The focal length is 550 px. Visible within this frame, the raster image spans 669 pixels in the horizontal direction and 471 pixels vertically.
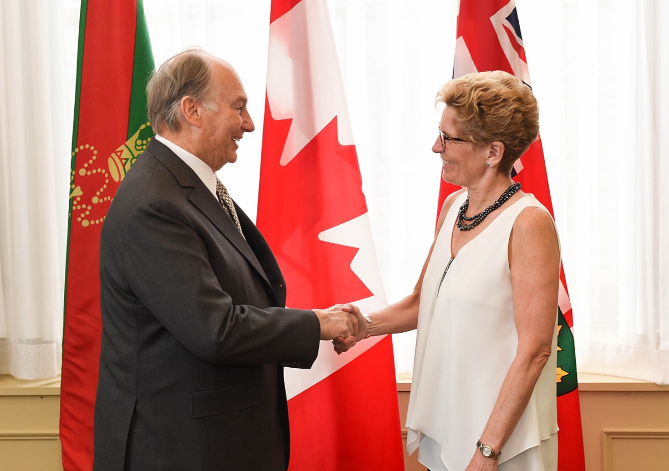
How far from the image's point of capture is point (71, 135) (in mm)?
2375

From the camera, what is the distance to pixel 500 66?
2.06 metres

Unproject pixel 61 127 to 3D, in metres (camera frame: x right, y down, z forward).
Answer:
(-1.21, -0.48, 2.43)

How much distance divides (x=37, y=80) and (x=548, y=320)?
7.39 ft

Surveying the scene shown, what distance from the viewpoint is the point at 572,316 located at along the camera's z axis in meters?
2.22

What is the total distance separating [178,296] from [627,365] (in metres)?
1.95

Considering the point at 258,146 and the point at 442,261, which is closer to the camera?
the point at 442,261

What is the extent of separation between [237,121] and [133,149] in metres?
0.76

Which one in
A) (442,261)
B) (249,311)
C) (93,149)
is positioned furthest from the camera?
(93,149)

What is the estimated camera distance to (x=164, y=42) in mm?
2448

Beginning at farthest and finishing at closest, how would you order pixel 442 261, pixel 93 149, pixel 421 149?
pixel 421 149, pixel 93 149, pixel 442 261

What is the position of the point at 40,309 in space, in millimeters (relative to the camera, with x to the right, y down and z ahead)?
(-1307, 329, 2430)

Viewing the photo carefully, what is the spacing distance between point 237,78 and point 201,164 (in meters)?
0.26

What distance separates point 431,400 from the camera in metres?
1.54

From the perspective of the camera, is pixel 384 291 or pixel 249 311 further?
pixel 384 291

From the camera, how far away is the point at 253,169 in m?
2.44

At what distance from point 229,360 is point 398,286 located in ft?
4.14

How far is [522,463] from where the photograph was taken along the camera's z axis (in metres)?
1.40

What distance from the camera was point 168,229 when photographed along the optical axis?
1.24 meters

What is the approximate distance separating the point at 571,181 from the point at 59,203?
7.45 ft

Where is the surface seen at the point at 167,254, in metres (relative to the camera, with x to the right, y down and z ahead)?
(-0.37, 0.04, 1.22)

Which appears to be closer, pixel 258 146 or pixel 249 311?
pixel 249 311

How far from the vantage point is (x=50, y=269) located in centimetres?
241
